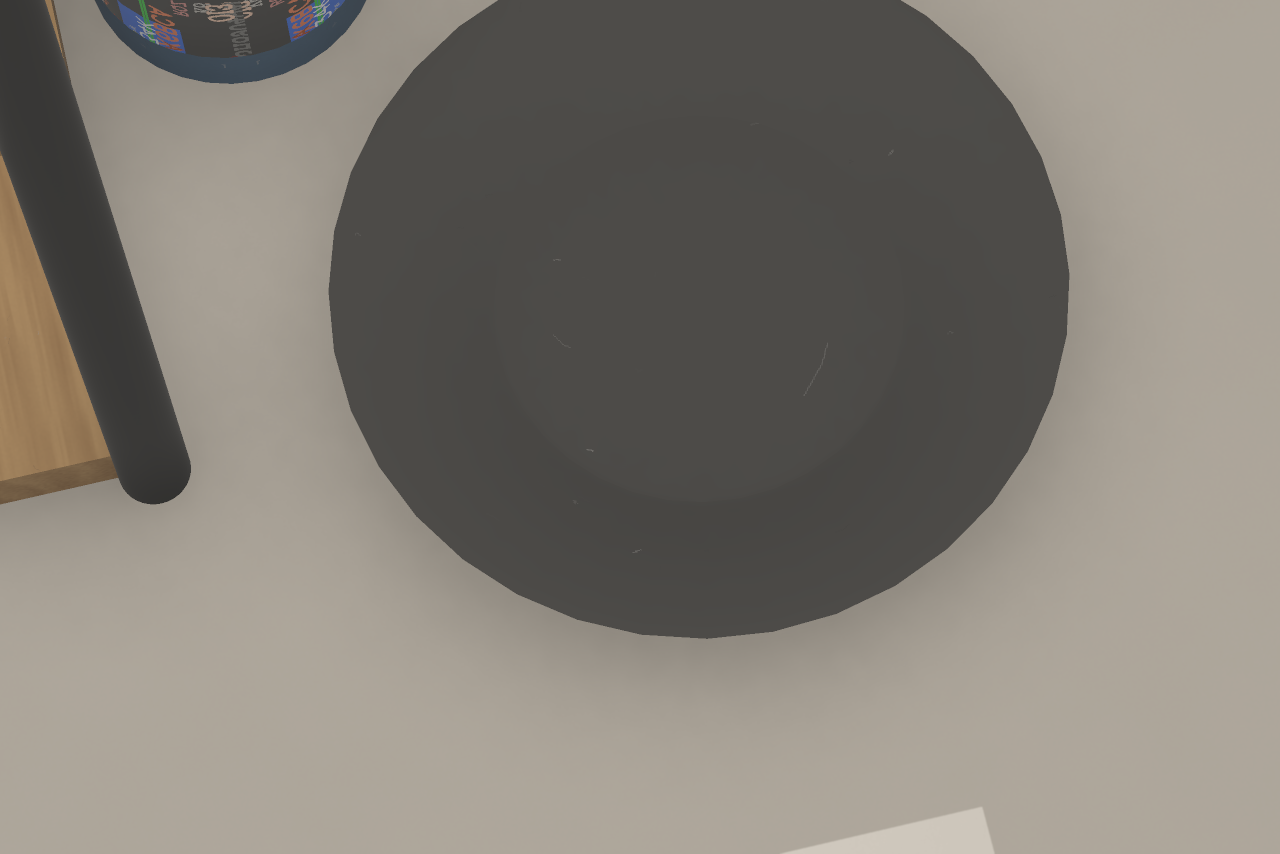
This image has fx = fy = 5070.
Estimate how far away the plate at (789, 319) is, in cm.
108.3
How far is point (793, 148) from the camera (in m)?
1.114
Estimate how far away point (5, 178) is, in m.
1.103
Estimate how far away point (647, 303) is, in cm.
110.3
